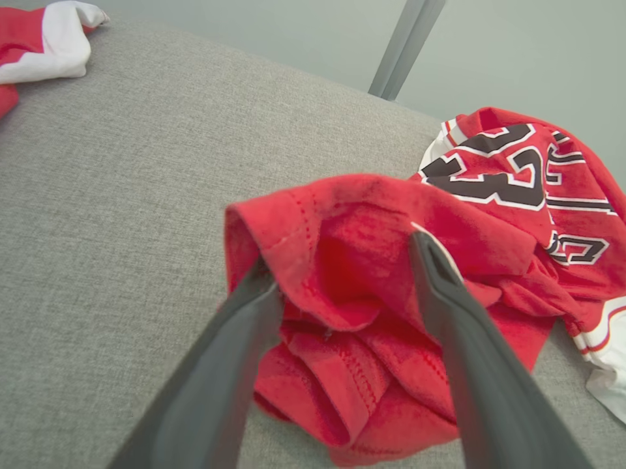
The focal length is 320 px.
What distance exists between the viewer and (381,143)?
0.926 ft

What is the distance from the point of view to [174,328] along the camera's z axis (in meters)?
0.142

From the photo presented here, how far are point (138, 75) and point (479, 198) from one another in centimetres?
24.8

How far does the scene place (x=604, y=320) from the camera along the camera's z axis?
0.611 feet

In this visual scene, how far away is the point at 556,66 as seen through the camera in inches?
23.66

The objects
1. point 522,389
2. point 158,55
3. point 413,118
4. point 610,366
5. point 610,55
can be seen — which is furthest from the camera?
point 610,55

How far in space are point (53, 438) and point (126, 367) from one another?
30mm

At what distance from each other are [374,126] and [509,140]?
0.137m

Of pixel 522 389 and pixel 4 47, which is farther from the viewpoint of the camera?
pixel 4 47

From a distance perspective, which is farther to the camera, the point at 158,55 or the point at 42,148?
the point at 158,55

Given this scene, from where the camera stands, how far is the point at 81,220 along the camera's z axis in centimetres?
15.9

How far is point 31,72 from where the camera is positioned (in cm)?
19.2

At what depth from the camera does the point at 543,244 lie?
17.6 cm

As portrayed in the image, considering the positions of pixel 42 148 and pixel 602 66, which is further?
pixel 602 66

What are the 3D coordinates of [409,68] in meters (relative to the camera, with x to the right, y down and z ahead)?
(0.197, -0.338, 0.630)

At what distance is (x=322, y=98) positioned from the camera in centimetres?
30.1

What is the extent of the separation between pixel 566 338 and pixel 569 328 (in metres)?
0.022

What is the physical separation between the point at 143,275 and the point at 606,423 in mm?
269

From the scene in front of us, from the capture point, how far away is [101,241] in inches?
6.11

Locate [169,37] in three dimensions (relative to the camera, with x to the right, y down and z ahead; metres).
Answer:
(-0.127, -0.175, 0.287)

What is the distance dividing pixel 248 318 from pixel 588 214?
213 mm

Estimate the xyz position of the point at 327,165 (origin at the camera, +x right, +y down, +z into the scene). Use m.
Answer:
(0.011, -0.051, 0.237)

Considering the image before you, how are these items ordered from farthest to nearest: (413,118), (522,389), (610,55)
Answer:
1. (610,55)
2. (413,118)
3. (522,389)
